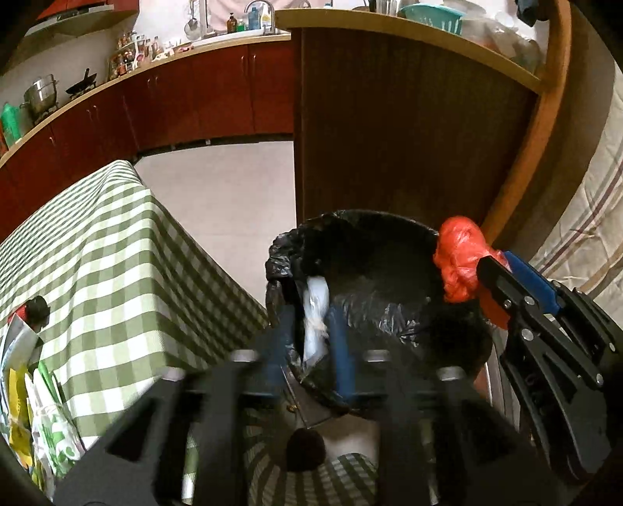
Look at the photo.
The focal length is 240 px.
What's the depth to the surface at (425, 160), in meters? 0.472 meters.
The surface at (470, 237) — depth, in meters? 0.143 meters.
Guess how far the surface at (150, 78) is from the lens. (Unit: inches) 40.9 inches.
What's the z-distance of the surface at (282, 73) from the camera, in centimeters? 116.5 centimeters.
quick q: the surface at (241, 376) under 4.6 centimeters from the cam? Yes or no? No.
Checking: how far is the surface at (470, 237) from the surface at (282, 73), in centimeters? 152.0 centimeters.
